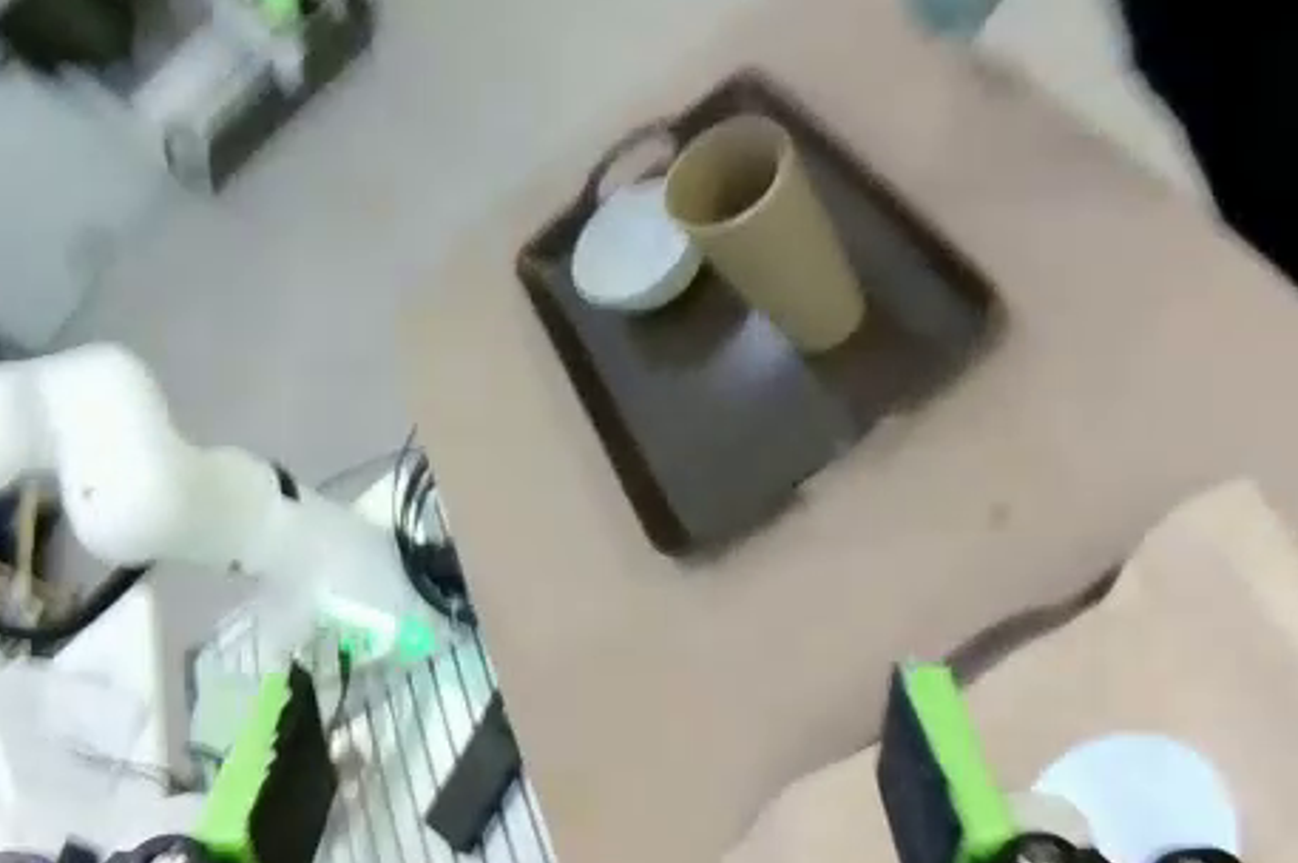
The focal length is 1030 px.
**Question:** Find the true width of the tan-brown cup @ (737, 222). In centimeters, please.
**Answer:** Roughly 7.8 cm.

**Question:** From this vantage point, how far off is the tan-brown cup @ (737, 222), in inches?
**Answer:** Roughly 23.0 in.

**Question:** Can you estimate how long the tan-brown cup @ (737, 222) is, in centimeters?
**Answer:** Roughly 16.7 cm.

